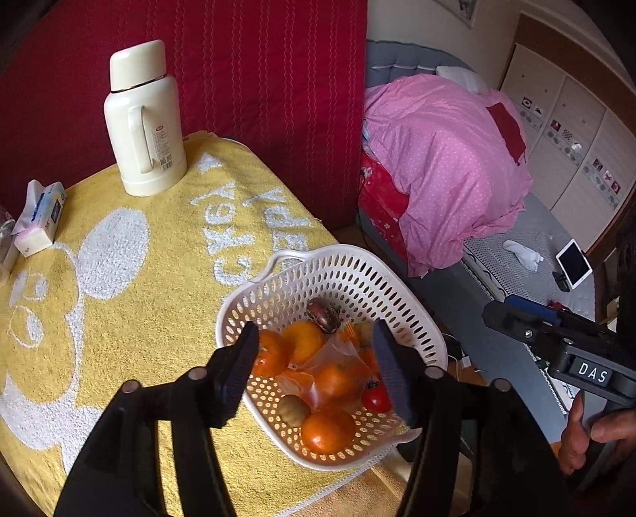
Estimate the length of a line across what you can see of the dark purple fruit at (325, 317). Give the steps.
True span ~ 3.9 cm
Edges: (311, 300), (336, 331)
Span in the image = sqrt((336 - 311)**2 + (331 - 300)**2) = 40 px
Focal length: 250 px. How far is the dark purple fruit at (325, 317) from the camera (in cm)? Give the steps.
Distance = focal length * true span / span in the image = 250 * 3.9 / 40 = 24.4 cm
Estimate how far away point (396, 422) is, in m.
0.153
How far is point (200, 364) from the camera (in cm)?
20.9
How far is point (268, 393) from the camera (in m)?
0.169
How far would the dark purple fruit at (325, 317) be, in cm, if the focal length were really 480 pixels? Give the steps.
Distance = focal length * true span / span in the image = 480 * 3.9 / 40 = 46.8 cm
